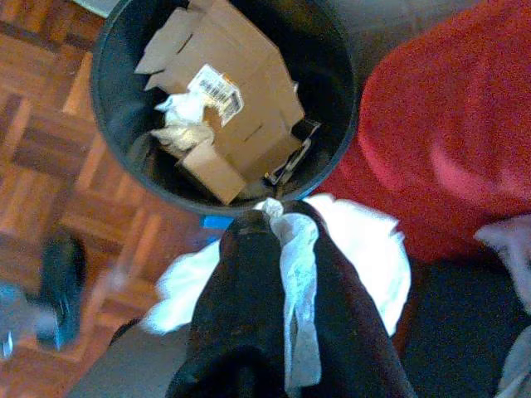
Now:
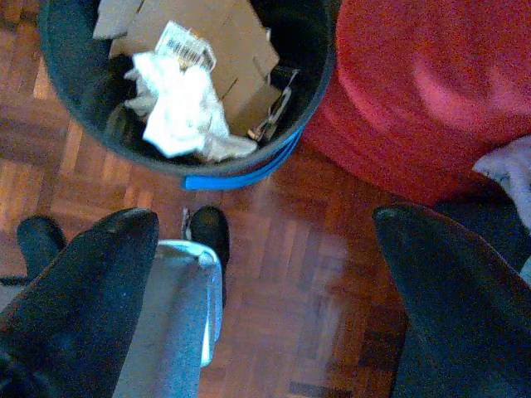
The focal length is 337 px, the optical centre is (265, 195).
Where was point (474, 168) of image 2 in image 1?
[475, 236]
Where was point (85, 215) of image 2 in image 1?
[95, 232]
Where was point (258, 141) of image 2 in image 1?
[273, 184]
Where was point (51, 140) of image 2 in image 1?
[72, 154]
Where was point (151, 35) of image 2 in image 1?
[186, 74]
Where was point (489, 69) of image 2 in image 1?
[500, 163]
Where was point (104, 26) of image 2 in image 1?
[146, 62]
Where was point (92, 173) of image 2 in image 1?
[107, 191]
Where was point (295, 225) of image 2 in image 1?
hidden
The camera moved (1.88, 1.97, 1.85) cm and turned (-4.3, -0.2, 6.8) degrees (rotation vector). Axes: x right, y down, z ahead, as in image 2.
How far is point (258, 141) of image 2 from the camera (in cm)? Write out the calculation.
Match in image 1: (273, 184)
Lens distortion: small
With the camera's turn undone = (273, 184) rotated by (4.3, 0.2, -6.8) degrees = (271, 158)
Disparity in y = 158 - 141 = 17 px
Pixels from centre = 158 - 195 = -37 px
Depth = (focal length * move down - pixels from centre * move ahead) / disparity = (337 * 1.97 - (-37) * 1.85) / 17 = (663.89 - (-68.45)) / 17 = 732.34 / 17 = 43.1 cm
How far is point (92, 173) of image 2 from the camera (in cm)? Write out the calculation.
Match in image 1: (107, 191)
Lens distortion: small
With the camera's turn undone = (107, 191) rotated by (4.3, 0.2, -6.8) degrees = (107, 184)
Disparity in x = 107 - 92 = 15 px
Pixels from centre = 107 - 265 = -158 px
Depth = (focal length * move right - pixels from centre * move ahead) / disparity = (337 * 1.88 - (-158) * 1.85) / 15 = (633.56 - (-292.3)) / 15 = 925.86 / 15 = 61.7 cm
